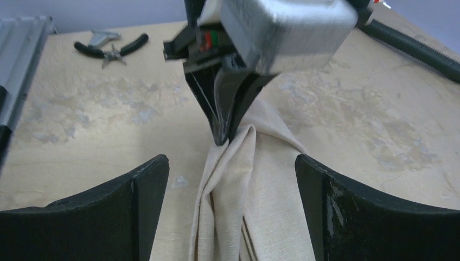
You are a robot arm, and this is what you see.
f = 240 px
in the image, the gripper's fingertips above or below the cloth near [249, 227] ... above
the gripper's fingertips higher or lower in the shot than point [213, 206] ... higher
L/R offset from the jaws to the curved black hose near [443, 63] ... 33 cm to the right
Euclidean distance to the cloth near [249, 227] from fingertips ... 10 cm
